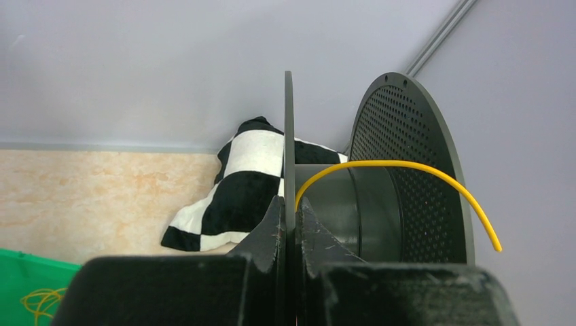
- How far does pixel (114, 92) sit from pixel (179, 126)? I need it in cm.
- 18.1 centimetres.
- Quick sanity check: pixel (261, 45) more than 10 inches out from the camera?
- Yes.
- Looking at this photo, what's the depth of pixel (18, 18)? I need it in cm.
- 49.6 centimetres.
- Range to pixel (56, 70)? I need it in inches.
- 22.8 inches.
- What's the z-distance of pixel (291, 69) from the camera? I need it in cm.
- 78.8 centimetres.
